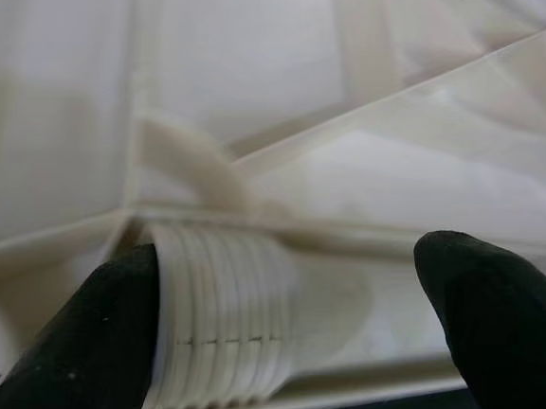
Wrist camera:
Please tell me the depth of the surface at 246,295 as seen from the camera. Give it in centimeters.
9.1 cm
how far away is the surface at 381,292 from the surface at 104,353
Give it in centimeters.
8.1 cm
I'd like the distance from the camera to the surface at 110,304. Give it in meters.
0.068 m
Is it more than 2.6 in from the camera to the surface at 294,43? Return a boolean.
True
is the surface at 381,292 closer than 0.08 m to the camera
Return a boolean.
False
